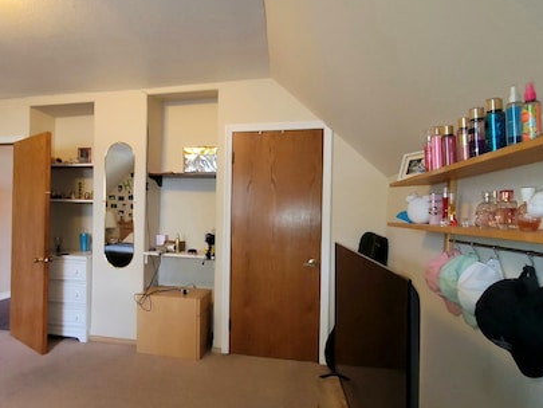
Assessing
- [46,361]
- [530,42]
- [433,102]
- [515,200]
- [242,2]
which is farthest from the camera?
[46,361]

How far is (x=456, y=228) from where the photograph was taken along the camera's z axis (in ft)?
4.51

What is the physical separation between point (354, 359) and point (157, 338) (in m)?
2.11

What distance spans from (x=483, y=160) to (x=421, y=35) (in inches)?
18.7

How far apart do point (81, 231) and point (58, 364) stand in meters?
1.48

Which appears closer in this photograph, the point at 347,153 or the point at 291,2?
the point at 291,2

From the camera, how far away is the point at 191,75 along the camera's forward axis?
2.80m

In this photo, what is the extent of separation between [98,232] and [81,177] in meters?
0.85

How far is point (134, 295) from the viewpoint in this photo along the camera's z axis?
2914 mm

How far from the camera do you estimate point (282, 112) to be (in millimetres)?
2981

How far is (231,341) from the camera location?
2908 millimetres

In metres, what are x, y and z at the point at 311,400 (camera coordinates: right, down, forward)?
(0.25, 1.38, 2.29)

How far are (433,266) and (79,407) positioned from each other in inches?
88.9

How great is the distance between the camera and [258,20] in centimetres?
209

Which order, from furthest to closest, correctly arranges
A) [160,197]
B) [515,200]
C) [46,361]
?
[160,197], [46,361], [515,200]

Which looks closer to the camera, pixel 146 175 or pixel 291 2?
pixel 291 2

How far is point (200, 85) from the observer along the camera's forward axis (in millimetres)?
2980

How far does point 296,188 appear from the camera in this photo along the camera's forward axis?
2.96 metres

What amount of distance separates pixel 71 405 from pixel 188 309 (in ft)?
3.63

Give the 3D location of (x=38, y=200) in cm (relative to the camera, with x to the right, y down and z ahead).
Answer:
(-215, -3, 263)

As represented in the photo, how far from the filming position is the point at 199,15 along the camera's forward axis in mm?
1969

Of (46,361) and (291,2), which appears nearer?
(291,2)

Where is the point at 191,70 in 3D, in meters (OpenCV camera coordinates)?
(-0.71, -1.13, 2.70)
